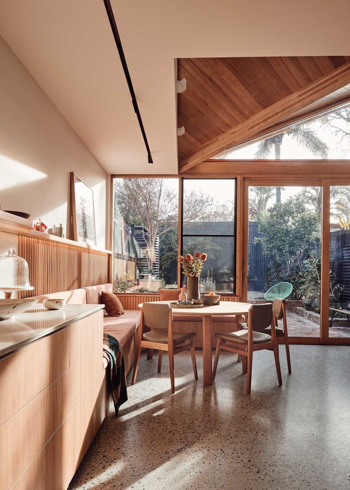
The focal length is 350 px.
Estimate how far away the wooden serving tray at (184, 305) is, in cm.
402.0
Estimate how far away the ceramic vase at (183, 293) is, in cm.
443.0
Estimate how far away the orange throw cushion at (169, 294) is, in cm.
512.1
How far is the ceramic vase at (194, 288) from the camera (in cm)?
434.0
